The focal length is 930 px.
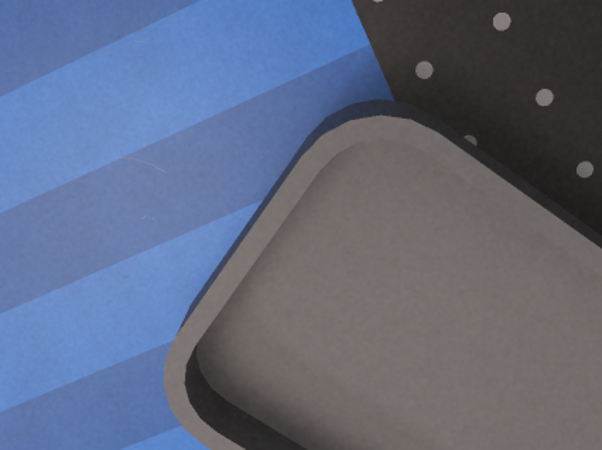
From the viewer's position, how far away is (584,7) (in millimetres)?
199

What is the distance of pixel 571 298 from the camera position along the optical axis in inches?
8.49

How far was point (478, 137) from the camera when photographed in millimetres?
209

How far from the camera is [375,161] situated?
20.9 cm

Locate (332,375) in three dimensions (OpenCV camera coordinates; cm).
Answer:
(0.8, 3.7, 22.6)

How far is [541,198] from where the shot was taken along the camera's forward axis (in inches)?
8.03

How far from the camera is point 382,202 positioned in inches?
8.34

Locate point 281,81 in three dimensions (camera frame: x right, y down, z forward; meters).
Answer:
(-0.004, -0.032, 0.208)

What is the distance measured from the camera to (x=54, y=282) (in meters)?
0.227

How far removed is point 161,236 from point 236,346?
0.032 meters

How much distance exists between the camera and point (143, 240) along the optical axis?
222 mm
